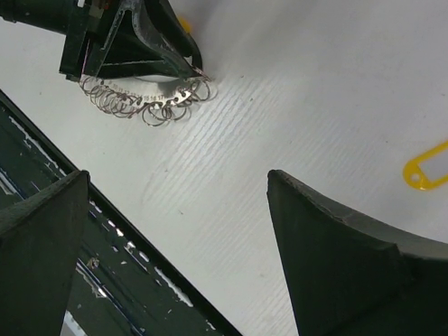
Quick one, camera's view: which side of the yellow segment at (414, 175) is farther from the gripper, left or right? Return JSON.
=> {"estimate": "right"}
To drag the yellow segment toward the middle of the image, which side of it do you hold, left or right? Return JSON.
=> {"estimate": "left"}
